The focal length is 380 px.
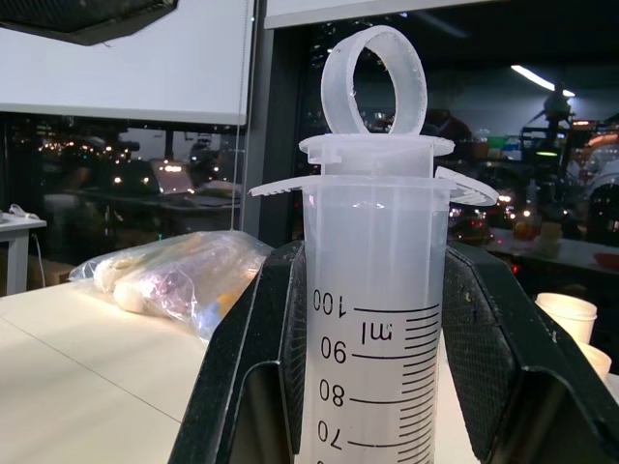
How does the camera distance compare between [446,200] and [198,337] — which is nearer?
[446,200]

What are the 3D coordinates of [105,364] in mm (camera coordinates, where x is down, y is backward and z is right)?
(150, -428, -224)

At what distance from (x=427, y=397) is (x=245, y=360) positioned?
0.162 feet

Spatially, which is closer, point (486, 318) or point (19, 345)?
point (486, 318)

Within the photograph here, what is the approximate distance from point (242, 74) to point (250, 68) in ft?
0.075

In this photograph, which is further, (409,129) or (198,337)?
(198,337)

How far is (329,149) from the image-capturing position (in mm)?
85

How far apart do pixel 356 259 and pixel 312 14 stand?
0.817m

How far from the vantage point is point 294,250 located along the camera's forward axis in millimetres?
92

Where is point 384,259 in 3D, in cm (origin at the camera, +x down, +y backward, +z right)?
(0.6, -8.1, 1.7)

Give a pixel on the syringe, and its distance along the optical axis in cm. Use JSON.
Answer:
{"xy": [376, 319], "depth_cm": 8.3}

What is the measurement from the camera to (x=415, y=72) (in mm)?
87

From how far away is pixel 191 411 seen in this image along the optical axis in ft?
0.183

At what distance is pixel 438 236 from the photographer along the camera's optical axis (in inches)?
3.30

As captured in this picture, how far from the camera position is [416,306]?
0.272 ft

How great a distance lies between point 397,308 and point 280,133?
0.860 meters

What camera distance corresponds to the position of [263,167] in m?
0.890

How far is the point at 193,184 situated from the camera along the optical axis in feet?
3.417
